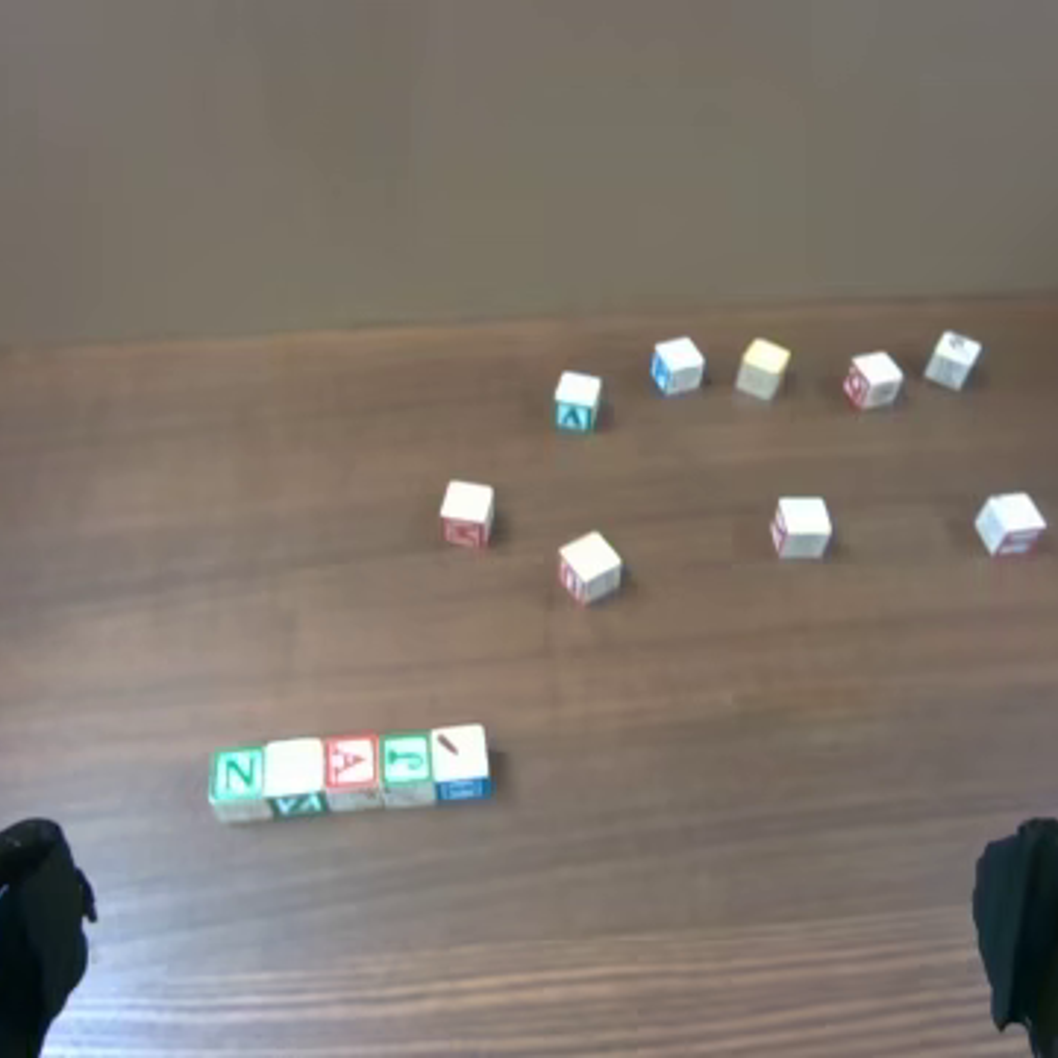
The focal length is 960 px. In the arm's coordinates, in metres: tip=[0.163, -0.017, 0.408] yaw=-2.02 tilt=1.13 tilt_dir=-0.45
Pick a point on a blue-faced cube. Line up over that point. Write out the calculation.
Blue-faced cube: at (462, 753)
Going straight down, the gripper lands: below the picture
Gap right in the picture ≈ -0.037 m
Gap up in the picture ≈ 0.199 m
Picture right, in the arm's axes = (cos(yaw), sin(yaw)) = (cos(-2.02), sin(-2.02)) = (-0.434, -0.901)
Picture up, in the arm's axes = (-sin(yaw), cos(yaw)) = (0.901, -0.434)
Move = gap right × picture right + gap up × picture up = -0.037 × (-0.434, -0.901) + 0.199 × (0.901, -0.434) = (0.195, -0.053) m
New position = tip + move = (0.163, -0.017) + (0.195, -0.053) = (0.358, -0.070) m
Distance to move = √(0.195² + (-0.053)²) = 0.202 m
Lined up before moving (within 0.02 m)? 0.202 ≥ 0.02, so no
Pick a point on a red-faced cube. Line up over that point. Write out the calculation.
Red-faced cube: at (351, 780)
Going straight down, the gripper lands: below the picture
Gap right in the picture ≈ -0.097 m
Gap up in the picture ≈ 0.182 m
Picture right, in the arm's axes = (cos(yaw), sin(yaw)) = (cos(-2.02), sin(-2.02)) = (-0.434, -0.901)
Picture up, in the arm's axes = (-sin(yaw), cos(yaw)) = (0.901, -0.434)
Move = gap right × picture right + gap up × picture up = -0.097 × (-0.434, -0.901) + 0.182 × (0.901, -0.434) = (0.206, 0.008) m
New position = tip + move = (0.163, -0.017) + (0.206, 0.008) = (0.369, -0.009) m
Distance to move = √(0.206² + 0.008²) = 0.206 m
Lined up before moving (within 0.02 m)? 0.206 ≥ 0.02, so no
